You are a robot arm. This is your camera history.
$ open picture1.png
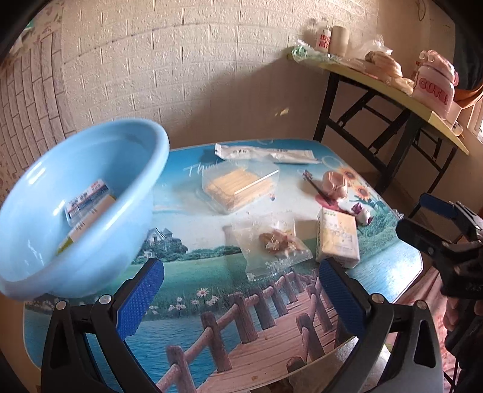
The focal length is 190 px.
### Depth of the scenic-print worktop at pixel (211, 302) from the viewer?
The depth is 14.5 centimeters.

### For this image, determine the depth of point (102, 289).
Estimated at 13.3 centimeters.

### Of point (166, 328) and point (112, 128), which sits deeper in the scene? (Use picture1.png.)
Probably point (112, 128).

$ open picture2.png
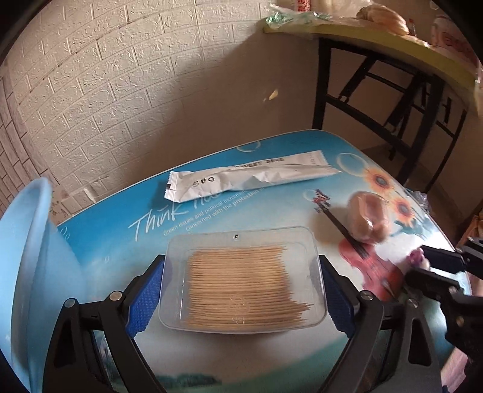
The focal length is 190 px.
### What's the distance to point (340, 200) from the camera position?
That's 16.7 centimeters.

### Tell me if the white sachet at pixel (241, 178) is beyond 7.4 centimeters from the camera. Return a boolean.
True

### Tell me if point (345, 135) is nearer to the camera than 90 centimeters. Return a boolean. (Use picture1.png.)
True

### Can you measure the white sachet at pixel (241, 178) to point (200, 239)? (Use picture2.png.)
About 8.1 centimeters apart.

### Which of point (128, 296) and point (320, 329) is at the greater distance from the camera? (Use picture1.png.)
That would be point (320, 329).

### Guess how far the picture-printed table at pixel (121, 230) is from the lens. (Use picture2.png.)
The picture-printed table at pixel (121, 230) sits about 16.8 centimeters away.

